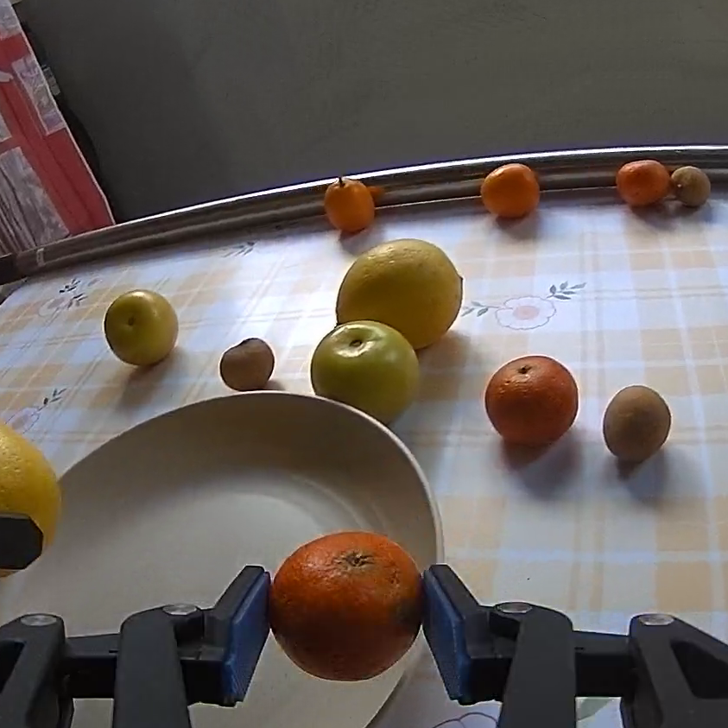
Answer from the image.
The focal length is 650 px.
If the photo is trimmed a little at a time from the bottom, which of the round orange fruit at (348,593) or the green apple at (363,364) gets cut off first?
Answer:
the round orange fruit
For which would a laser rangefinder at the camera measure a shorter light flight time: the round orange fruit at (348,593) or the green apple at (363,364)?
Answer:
the round orange fruit
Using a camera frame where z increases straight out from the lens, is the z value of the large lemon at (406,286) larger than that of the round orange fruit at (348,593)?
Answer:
yes
